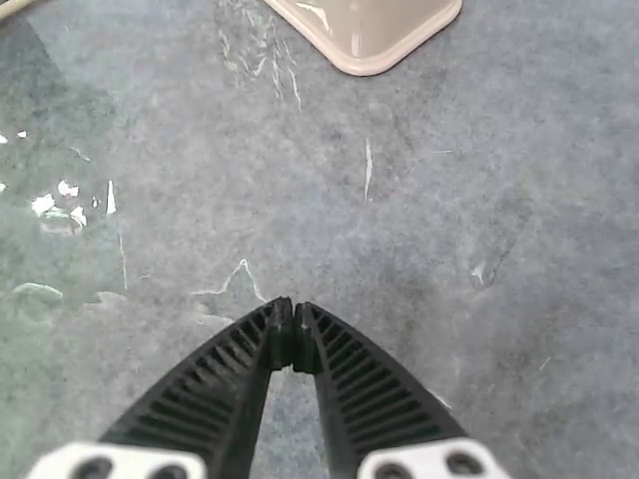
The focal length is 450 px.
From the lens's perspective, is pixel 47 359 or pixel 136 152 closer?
pixel 47 359

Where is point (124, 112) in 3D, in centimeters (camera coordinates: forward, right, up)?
(21.5, -8.9, 5.8)

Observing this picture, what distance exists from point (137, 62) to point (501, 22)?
0.569 feet

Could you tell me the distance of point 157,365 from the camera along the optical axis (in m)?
0.171

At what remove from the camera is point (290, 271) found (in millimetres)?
177

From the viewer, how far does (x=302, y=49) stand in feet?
0.706

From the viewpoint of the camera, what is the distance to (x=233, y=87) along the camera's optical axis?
212 mm

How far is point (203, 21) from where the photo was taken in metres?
0.229

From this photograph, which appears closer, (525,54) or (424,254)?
(424,254)

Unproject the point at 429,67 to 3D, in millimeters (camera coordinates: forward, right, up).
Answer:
(202, 51, 74)

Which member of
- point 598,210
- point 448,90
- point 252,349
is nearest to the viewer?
point 252,349

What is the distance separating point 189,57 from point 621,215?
0.199m

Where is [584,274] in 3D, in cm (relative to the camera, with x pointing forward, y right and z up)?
(16.2, 9.6, -1.5)

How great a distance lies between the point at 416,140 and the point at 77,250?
0.150 meters

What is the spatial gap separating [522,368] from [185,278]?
128 mm

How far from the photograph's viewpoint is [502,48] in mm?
201

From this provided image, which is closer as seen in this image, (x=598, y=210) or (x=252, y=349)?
(x=252, y=349)

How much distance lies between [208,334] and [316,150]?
0.288 ft

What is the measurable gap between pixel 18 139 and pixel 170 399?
0.188 metres

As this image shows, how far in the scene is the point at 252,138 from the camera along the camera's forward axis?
20.1cm

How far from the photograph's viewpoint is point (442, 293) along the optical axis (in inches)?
6.55

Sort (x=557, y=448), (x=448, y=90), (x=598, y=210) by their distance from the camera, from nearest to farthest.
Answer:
1. (x=557, y=448)
2. (x=598, y=210)
3. (x=448, y=90)

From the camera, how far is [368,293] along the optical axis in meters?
0.170
